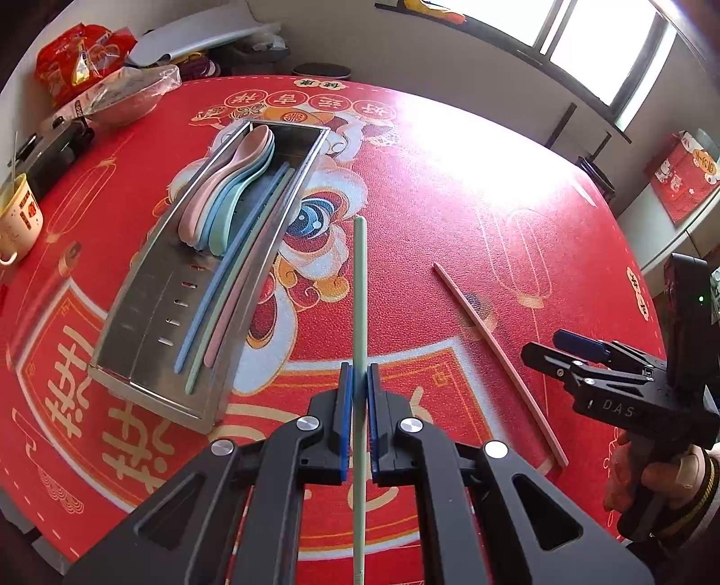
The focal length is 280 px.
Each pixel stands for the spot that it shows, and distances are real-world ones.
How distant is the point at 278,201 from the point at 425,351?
179mm

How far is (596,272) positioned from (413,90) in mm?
1117

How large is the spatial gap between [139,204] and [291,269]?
0.20 meters

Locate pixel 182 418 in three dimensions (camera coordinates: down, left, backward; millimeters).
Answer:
(59, 87, -109)

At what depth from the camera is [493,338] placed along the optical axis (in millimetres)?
206

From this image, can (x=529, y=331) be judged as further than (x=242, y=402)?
Yes

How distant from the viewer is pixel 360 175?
0.28 meters

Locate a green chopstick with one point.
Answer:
(360, 288)

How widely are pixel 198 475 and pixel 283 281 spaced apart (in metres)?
0.16

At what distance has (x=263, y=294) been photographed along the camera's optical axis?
19.4cm

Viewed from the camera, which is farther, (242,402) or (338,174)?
(338,174)

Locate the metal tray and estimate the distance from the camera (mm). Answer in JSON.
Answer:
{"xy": [144, 341], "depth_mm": 158}

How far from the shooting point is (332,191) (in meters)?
0.26

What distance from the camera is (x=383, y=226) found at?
0.25 meters

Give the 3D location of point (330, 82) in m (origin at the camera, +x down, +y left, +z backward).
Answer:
(-0.423, 0.054, -0.416)

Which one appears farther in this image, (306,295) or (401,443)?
(306,295)

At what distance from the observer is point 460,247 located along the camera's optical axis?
25.2 centimetres

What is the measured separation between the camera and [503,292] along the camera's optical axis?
236 millimetres

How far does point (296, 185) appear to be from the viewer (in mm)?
196
